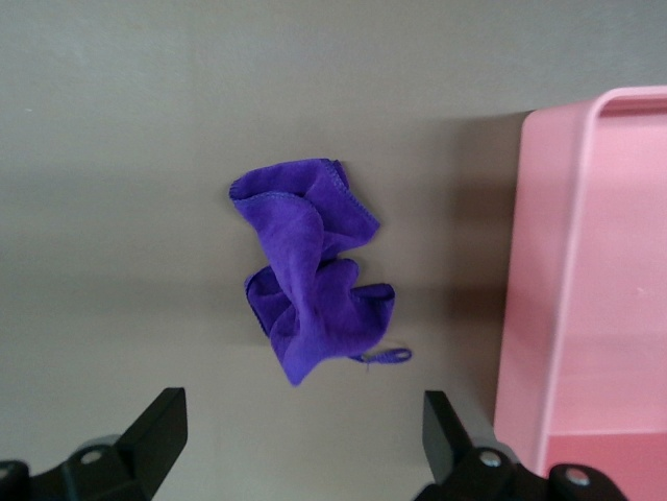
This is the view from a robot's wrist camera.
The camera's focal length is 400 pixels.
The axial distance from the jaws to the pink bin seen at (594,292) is 17.5 centimeters.
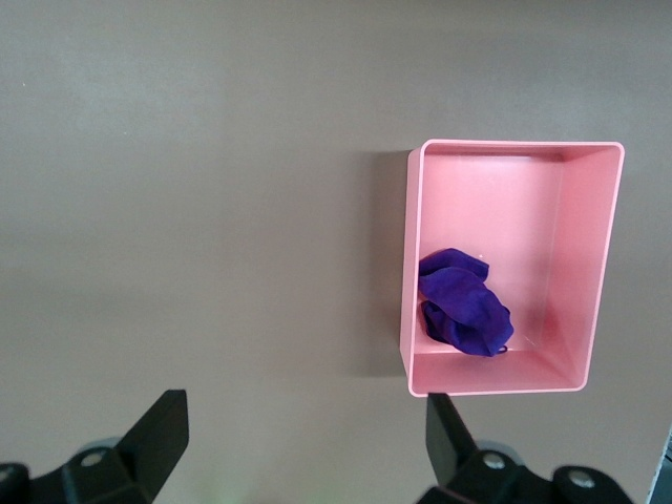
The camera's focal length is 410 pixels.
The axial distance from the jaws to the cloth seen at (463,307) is 38.0 centimeters.
